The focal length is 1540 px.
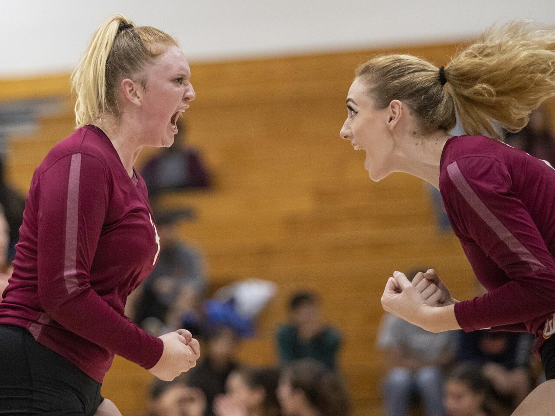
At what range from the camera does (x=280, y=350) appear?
39.6 ft

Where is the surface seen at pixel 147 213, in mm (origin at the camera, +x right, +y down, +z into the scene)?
(-361, 16, 4271)

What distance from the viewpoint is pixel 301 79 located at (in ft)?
59.2

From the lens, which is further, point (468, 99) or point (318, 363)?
point (318, 363)

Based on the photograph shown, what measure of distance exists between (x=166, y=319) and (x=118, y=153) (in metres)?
8.27

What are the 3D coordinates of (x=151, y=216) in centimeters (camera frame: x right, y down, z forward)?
(-36, 3, 435)

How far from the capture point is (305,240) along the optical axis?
1500cm

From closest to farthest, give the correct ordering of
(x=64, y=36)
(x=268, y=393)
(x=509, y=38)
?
1. (x=509, y=38)
2. (x=268, y=393)
3. (x=64, y=36)

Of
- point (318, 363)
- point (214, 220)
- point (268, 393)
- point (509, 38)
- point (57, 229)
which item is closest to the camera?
point (57, 229)

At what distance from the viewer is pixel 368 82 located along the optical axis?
4.80 m

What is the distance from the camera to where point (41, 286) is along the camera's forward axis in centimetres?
380

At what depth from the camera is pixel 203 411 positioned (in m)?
10.2

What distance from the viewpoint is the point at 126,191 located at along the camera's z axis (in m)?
4.13

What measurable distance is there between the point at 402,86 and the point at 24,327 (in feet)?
4.71

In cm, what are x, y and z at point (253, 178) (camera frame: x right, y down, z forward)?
(-26, -32, 1659)

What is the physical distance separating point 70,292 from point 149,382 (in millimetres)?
9158

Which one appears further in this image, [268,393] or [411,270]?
[411,270]

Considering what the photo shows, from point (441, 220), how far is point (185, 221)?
2.66 meters

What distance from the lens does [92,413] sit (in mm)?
4408

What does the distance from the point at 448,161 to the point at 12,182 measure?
44.1 ft

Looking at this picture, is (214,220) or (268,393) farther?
(214,220)

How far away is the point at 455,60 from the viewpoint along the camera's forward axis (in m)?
4.72

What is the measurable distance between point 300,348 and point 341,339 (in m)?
0.35
